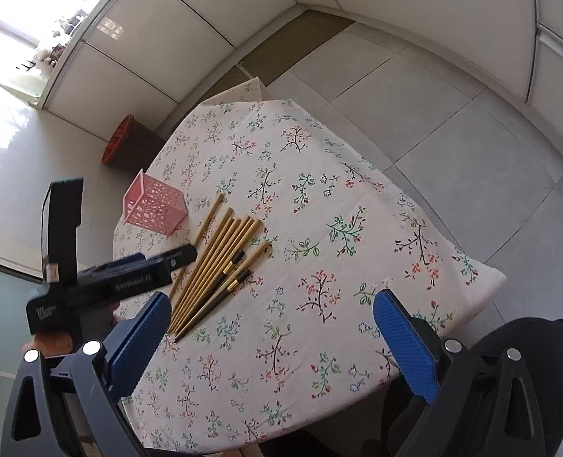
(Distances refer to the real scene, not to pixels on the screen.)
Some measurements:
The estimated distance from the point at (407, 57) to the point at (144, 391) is 1.106m.
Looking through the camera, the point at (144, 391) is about 0.380m away.
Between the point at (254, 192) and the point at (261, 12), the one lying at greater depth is the point at (261, 12).
